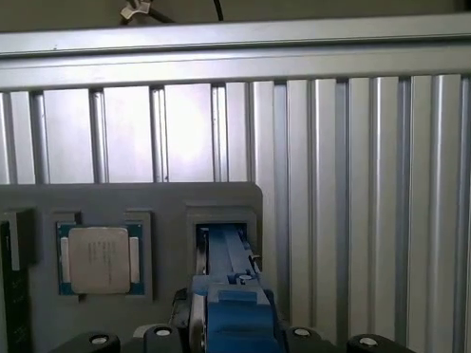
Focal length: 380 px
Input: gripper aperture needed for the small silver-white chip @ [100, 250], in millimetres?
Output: 36 mm
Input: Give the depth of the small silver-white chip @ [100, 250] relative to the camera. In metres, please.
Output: 0.228 m
